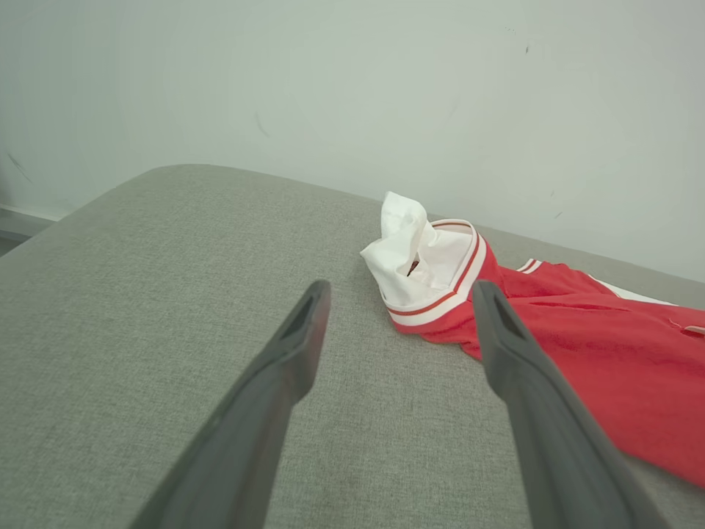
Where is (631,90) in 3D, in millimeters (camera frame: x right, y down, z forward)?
(454, -287, 520)

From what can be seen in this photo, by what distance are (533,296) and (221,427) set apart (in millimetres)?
312

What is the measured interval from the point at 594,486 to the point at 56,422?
0.247 m

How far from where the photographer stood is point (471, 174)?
0.627 m

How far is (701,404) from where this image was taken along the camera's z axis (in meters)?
0.220

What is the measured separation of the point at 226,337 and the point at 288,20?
505 millimetres

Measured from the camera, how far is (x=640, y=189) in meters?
0.603

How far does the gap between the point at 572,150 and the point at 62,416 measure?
71.5 cm

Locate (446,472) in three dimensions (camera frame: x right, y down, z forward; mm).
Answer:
(54, 121, 204)

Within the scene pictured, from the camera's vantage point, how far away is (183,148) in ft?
2.171

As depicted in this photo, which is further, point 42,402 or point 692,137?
point 692,137

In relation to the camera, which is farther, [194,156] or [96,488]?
[194,156]

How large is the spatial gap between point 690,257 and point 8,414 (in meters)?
1.006

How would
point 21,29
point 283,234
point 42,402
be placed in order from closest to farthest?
point 42,402, point 283,234, point 21,29

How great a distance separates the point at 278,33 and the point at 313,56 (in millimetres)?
59

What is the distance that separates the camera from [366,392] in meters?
0.233

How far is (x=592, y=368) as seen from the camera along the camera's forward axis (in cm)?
24.9

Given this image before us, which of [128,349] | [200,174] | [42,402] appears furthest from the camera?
[200,174]

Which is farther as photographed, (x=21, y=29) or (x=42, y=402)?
(x=21, y=29)

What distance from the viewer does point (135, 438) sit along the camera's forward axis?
0.198m

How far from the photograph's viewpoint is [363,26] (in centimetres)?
52.8

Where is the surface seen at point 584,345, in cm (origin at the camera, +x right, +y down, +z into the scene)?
(17.8, 6.3, 25.7)

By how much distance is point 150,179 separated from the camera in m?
0.446
